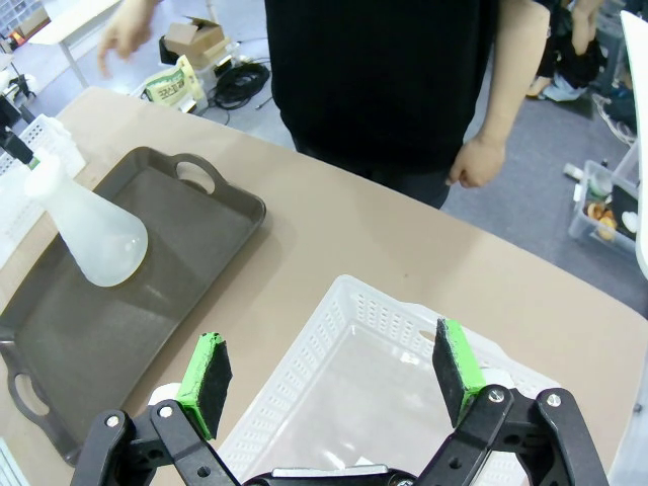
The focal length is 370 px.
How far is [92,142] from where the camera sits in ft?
1.938

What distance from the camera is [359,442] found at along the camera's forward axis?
0.305m

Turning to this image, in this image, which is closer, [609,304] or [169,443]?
[169,443]

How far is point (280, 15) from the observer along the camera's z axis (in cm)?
42.2

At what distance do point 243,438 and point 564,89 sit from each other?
2196mm

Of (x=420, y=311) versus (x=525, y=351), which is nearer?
(x=420, y=311)

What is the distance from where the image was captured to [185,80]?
1720 mm

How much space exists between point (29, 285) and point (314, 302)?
42.6cm

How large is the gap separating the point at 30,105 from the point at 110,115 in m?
3.349

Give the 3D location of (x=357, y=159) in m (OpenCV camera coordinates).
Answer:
(0.054, -0.152, 0.592)

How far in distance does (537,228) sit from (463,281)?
1.231 metres

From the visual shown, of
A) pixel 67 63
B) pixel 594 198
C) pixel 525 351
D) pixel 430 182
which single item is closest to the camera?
pixel 525 351

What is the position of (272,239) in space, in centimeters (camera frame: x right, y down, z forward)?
(-6.1, -1.5, 42.6)

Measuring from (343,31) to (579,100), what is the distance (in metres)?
2.072

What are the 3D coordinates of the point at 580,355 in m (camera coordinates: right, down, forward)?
(0.267, 0.109, 0.309)

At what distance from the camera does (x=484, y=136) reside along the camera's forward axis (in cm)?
49.2

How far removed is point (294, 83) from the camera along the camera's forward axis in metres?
0.514

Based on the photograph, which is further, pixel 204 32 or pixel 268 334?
pixel 204 32

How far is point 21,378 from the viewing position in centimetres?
35.5

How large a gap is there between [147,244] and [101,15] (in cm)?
192.8

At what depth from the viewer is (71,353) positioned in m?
0.377

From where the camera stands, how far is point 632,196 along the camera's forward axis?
1205 millimetres

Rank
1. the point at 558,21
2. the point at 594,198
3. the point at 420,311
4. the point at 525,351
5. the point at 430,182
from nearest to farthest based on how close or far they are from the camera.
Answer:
the point at 420,311 < the point at 525,351 < the point at 430,182 < the point at 594,198 < the point at 558,21
